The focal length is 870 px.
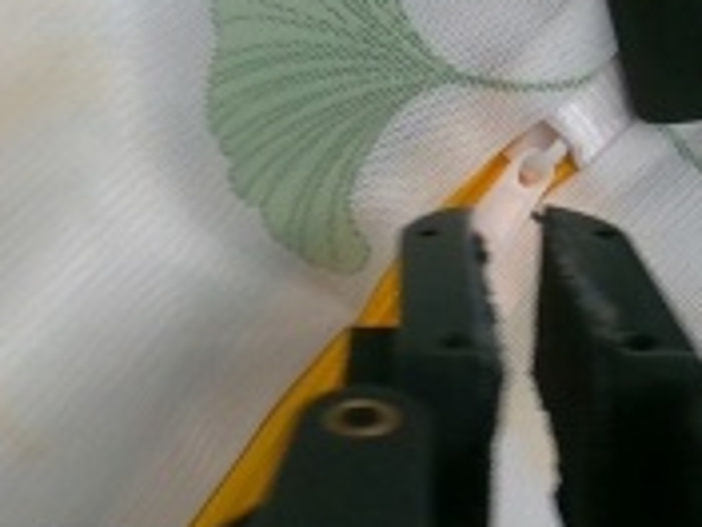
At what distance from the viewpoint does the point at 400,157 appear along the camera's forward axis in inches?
5.75

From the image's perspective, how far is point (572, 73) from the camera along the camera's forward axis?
142mm

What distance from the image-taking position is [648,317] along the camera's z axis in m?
0.081

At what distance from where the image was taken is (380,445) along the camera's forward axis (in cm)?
6.9

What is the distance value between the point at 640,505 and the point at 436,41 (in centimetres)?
9.0

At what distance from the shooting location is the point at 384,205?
14.4cm

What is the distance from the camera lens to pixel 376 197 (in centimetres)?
14.6

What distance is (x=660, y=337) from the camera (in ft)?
0.255

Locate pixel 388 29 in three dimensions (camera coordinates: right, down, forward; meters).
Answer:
(0.007, -0.039, 0.144)

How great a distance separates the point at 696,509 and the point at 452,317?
0.030 m

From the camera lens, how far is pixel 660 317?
0.081 metres

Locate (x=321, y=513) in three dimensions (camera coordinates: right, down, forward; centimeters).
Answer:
(-0.2, 1.8, 6.3)

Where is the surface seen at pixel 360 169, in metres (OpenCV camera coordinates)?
(0.002, -0.016, 0.145)

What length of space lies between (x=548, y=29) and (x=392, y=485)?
0.098 m

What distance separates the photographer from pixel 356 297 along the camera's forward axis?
0.138 m
